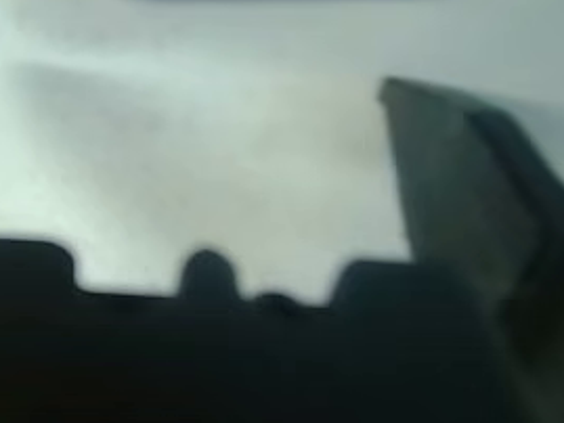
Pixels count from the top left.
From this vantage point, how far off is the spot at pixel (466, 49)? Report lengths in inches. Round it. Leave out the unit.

5

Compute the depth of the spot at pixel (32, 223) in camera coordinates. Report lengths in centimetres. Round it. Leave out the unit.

13

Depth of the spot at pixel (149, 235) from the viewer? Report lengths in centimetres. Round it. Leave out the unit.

14

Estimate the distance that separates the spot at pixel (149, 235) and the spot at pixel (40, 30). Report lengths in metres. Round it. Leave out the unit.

0.05

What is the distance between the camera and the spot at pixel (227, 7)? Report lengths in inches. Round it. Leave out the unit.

4

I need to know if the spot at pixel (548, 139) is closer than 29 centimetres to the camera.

yes

